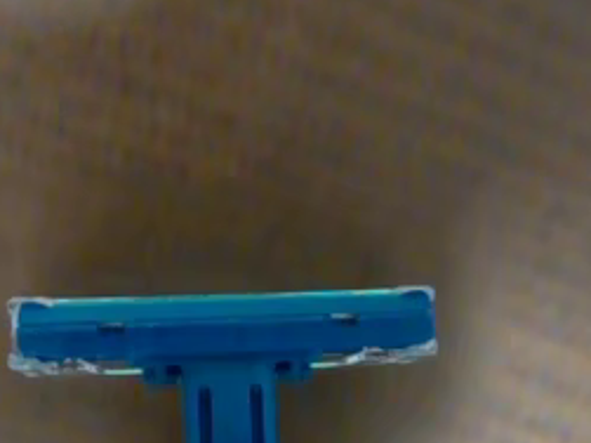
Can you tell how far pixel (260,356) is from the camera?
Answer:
74 millimeters.
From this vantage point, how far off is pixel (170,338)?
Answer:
72 millimeters.
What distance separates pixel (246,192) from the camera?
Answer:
83 millimeters.
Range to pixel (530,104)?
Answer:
86 millimeters.
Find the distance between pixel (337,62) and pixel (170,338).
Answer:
33 millimeters.
